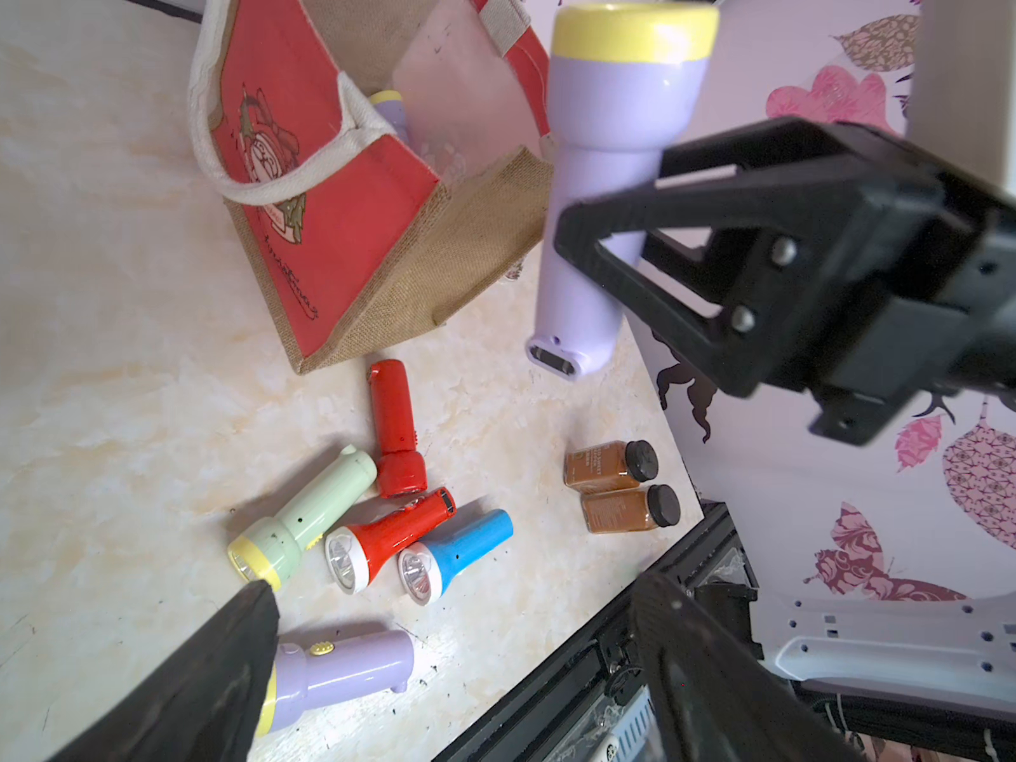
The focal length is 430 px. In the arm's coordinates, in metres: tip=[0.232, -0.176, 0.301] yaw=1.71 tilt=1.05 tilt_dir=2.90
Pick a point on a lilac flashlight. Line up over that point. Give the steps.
Lilac flashlight: at (609, 133)
Where the gripper would land: (236, 600)
Gap right in the picture ≈ 0.029 m
Gap up in the picture ≈ 0.120 m
Picture right, in the arm's axes = (cos(yaw), sin(yaw)) = (cos(1.71), sin(1.71)) = (-0.139, 0.990)
Picture up, in the arm's axes = (-sin(yaw), cos(yaw)) = (-0.990, -0.139)
Move = gap right × picture right + gap up × picture up = 0.029 × (-0.139, 0.990) + 0.120 × (-0.990, -0.139) = (-0.123, 0.012) m
Target = tip + move = (0.232, -0.176) + (-0.123, 0.012) = (0.109, -0.164) m
Distance to move = √((-0.123)² + 0.012²) = 0.124 m
Lined up to begin with (within 0.02 m)? 0.124 ≥ 0.02, so no
